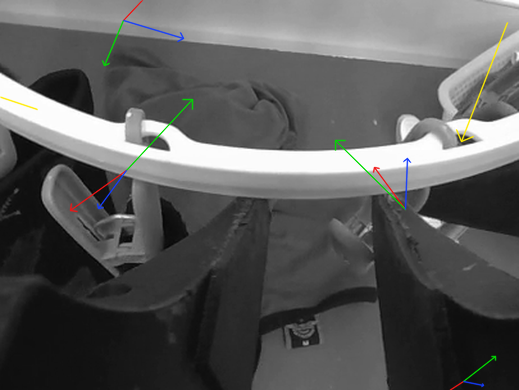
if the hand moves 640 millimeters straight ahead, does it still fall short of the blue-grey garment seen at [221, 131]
No
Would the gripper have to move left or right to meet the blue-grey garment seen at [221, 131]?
left
